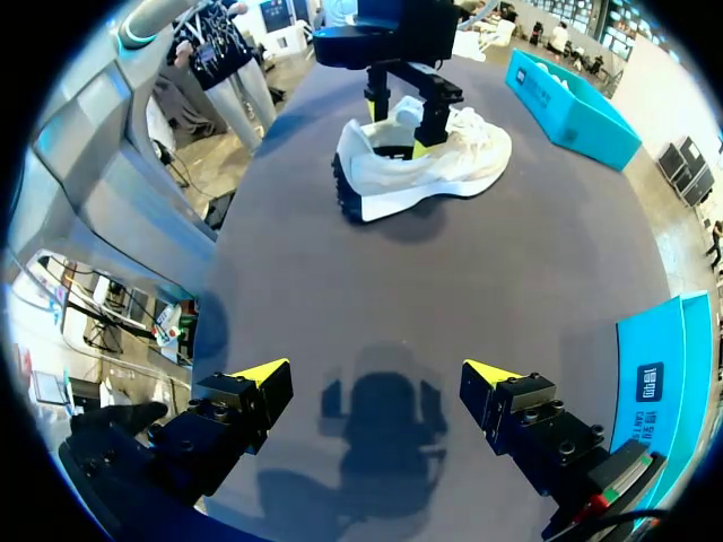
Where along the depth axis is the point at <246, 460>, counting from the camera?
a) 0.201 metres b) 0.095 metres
a) 0.201 metres
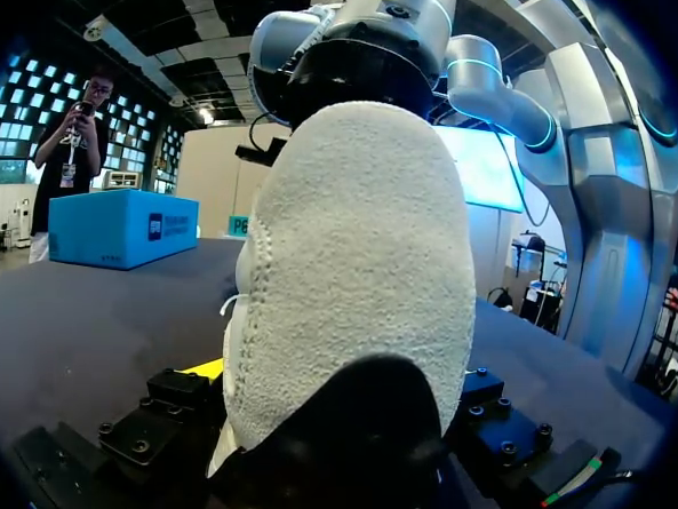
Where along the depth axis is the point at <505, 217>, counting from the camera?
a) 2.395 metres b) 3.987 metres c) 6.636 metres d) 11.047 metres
a) 2.395 metres
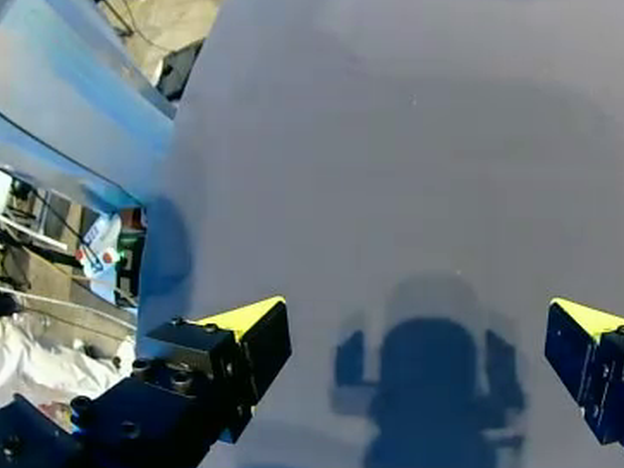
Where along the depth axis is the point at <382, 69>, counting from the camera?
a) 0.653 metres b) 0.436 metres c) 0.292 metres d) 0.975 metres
c) 0.292 metres
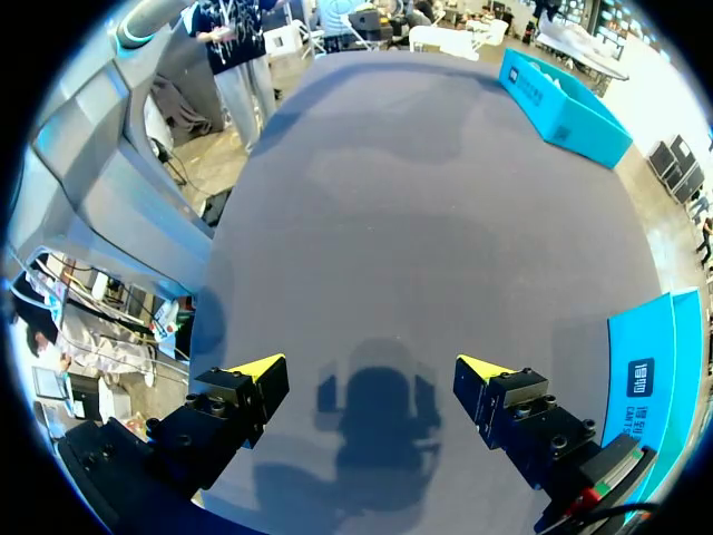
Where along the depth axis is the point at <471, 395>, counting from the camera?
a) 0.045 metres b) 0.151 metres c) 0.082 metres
c) 0.082 metres
